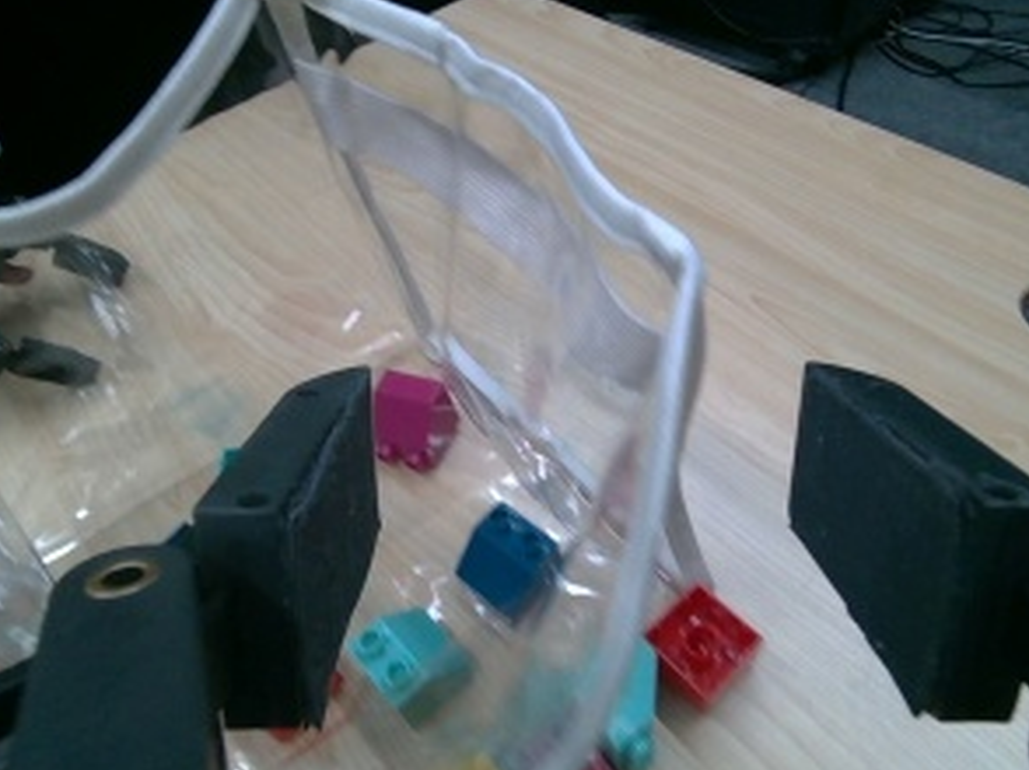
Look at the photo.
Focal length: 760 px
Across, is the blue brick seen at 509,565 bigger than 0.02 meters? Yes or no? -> yes
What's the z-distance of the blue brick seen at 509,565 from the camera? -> Approximately 29.4 centimeters.
